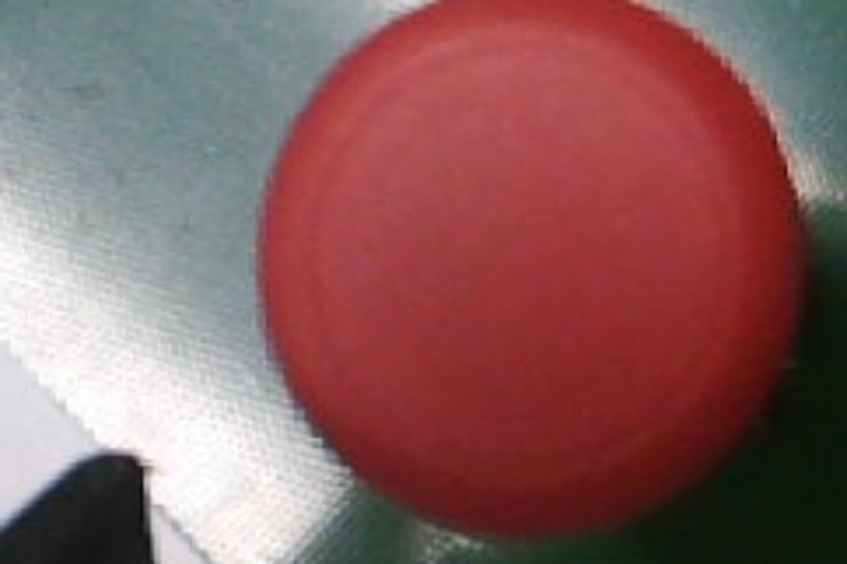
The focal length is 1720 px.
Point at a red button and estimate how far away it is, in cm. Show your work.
Position in the image: (533, 243)
Endpoints: (265, 298), (799, 221)
Apparent size = sqrt((799 - 265)^2 + (298 - 221)^2) = 540 px
Physical size ≈ 3.4 cm
Depth = focal length * physical size / apparent size = 1720 * 3.4 / 540 = 10.8 cm
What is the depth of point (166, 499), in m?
0.190
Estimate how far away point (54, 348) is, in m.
0.192
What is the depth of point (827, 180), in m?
0.189
